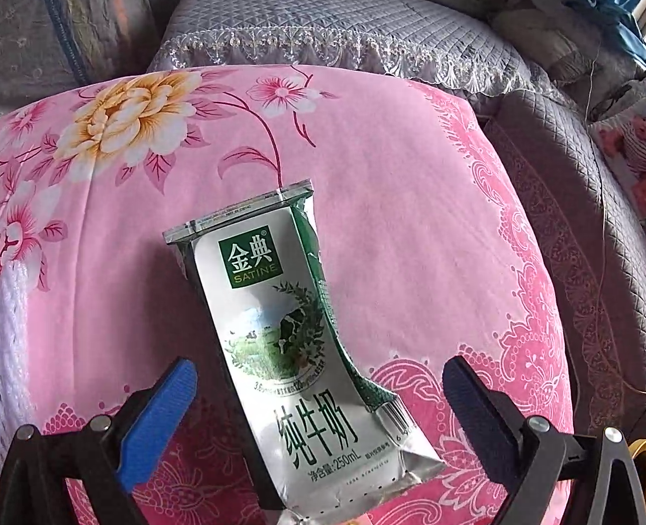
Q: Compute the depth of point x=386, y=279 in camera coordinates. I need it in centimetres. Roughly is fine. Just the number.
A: 18
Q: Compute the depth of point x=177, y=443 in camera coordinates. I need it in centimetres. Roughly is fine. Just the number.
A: 12
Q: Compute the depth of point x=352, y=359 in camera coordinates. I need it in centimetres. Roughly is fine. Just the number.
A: 16
